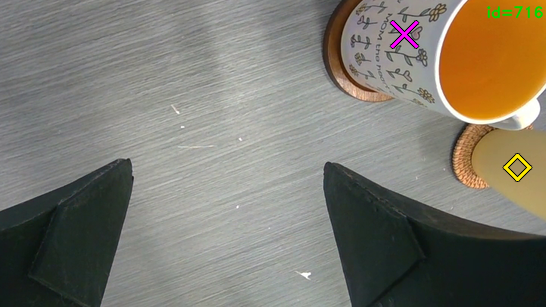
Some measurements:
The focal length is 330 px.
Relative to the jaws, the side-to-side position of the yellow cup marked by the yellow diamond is two hundred sixty-nine millimetres to the right.
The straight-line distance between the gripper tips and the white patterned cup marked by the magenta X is one hundred forty-seven millimetres.
